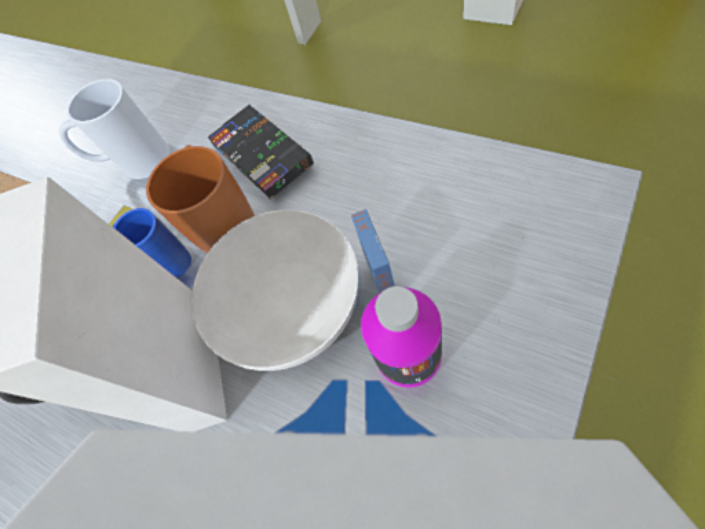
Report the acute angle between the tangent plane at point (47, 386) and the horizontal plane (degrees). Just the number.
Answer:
90
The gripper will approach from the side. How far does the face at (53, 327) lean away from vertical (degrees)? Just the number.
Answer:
0
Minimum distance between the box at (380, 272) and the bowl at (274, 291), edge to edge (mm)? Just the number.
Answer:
10
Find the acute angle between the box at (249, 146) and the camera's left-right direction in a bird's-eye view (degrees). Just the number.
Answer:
48
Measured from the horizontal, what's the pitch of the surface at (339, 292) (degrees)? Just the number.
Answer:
36
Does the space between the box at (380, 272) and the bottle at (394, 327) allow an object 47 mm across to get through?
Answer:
No.
